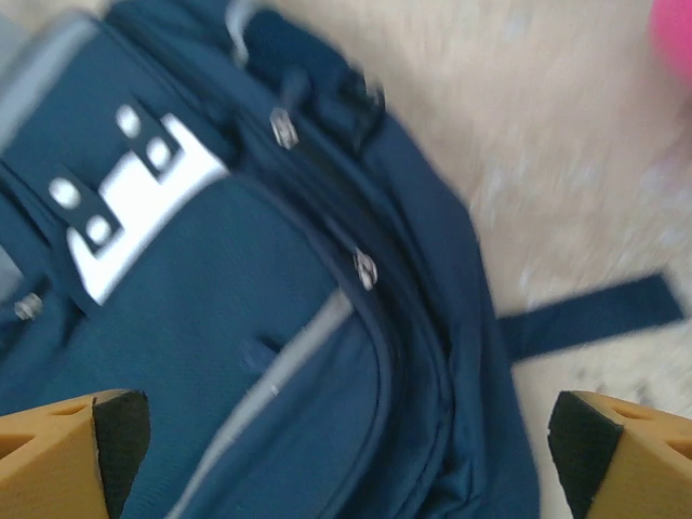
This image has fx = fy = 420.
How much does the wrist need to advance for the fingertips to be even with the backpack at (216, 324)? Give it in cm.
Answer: about 8.9 cm
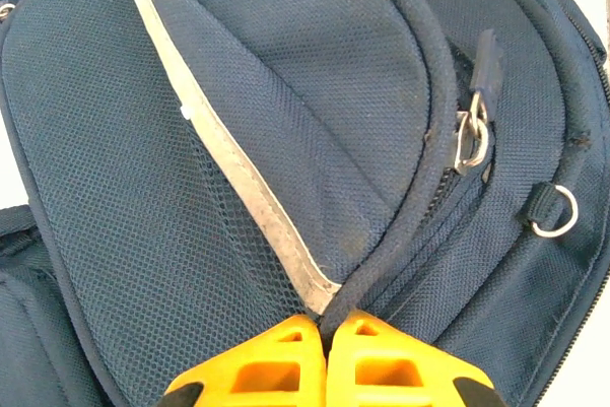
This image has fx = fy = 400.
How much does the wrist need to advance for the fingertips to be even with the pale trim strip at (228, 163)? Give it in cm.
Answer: about 2.3 cm
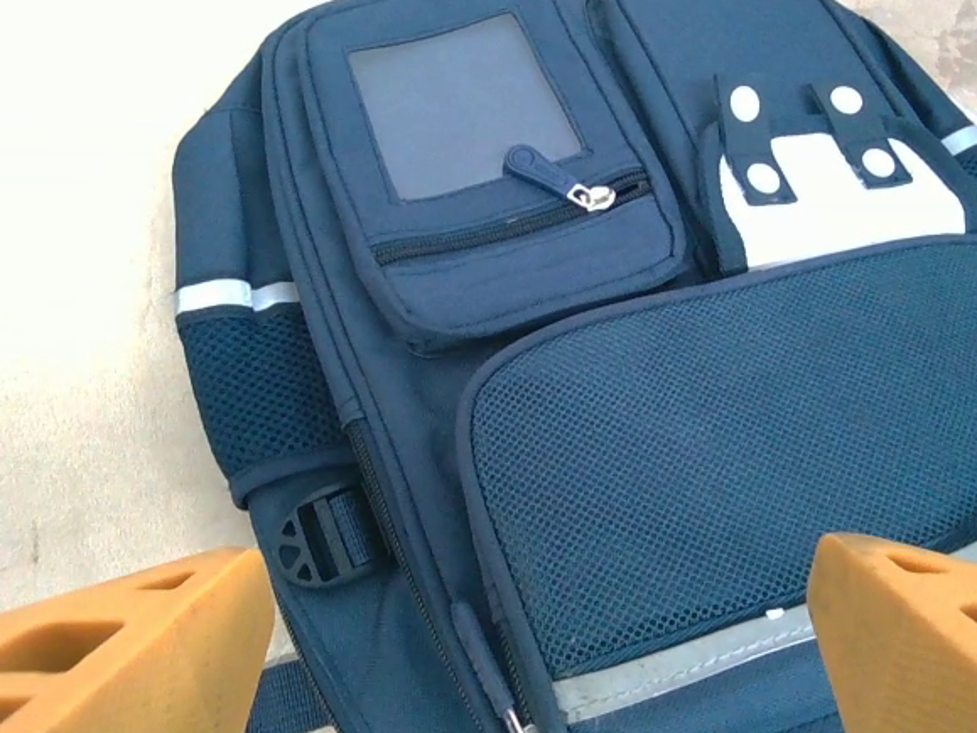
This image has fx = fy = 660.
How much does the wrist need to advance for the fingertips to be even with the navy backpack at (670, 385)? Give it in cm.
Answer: about 9.6 cm
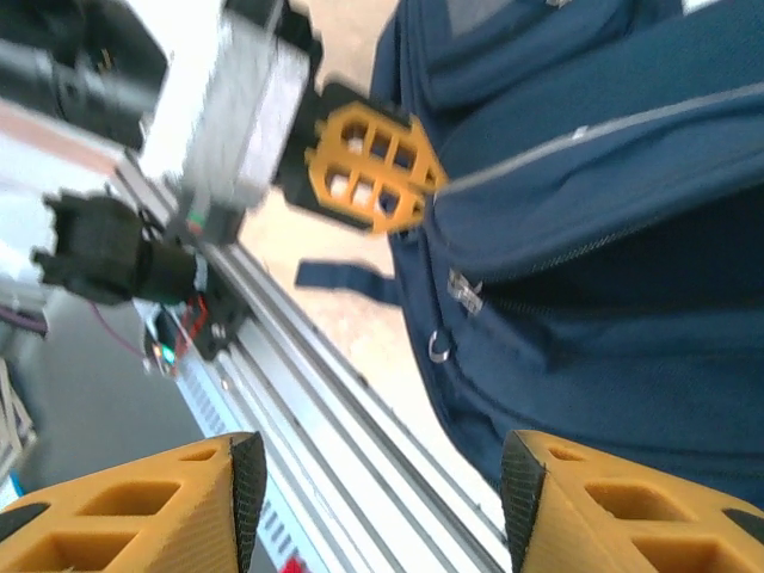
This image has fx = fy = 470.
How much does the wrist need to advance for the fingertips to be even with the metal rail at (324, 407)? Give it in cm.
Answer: about 22.2 cm
